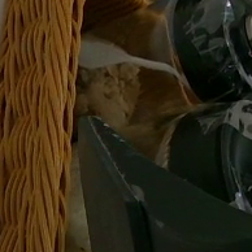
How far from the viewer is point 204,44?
22.9cm

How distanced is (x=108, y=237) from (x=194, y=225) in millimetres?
36

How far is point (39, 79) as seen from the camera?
230 mm

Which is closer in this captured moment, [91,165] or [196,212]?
[196,212]

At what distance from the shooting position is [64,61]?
0.730ft

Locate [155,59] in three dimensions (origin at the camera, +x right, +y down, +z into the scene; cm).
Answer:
(1.3, -3.2, 24.5)

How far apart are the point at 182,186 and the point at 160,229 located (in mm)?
26

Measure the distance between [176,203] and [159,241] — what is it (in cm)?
1.8

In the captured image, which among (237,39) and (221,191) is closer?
(221,191)

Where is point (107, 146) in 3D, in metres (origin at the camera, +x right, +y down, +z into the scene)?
(-0.004, 0.004, 0.116)

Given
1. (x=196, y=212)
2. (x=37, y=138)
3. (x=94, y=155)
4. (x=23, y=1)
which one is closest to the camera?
(x=196, y=212)

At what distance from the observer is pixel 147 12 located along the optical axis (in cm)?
26.4

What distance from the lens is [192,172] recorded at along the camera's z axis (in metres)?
0.205

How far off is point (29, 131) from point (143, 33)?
7.7 centimetres

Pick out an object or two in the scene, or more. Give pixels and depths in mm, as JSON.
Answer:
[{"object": "wicker tray", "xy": [34, 10], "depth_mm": 258}]

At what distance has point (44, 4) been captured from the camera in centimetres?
24.8

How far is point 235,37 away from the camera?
0.757 feet

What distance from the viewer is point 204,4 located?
0.767ft
